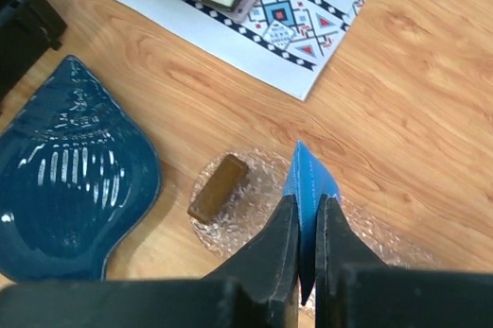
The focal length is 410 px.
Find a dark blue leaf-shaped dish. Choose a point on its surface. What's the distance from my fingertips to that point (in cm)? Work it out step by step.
Where the fingertips would meet: pixel (289, 207), depth ≈ 14.9 cm
Dark blue leaf-shaped dish: pixel (63, 184), depth ≈ 36.8 cm
Forward = object depth − fingertip depth = 36.8 − 14.9 = 21.9 cm
Right of the fingertips ≈ -21.5 cm
Down from the fingertips ≈ 0.6 cm
Straight-line distance = √(forward² + right² + down²) = √(21.9² + (-21.5)² + 0.6²) = 30.7 cm
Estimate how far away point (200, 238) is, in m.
0.393
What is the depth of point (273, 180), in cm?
41.3
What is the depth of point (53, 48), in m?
0.412
